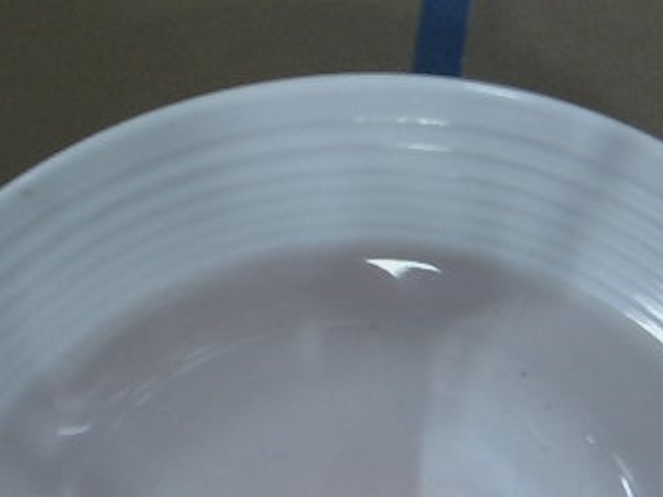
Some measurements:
The distance between the lens and pixel column 232, row 240 is 14.9 centimetres.
As the crow flies, pixel column 232, row 240 to pixel column 324, row 224 is 1.6 centimetres.
Measured point to point, pixel column 620, row 309 and pixel column 419, row 407 are 4.3 centimetres apart.
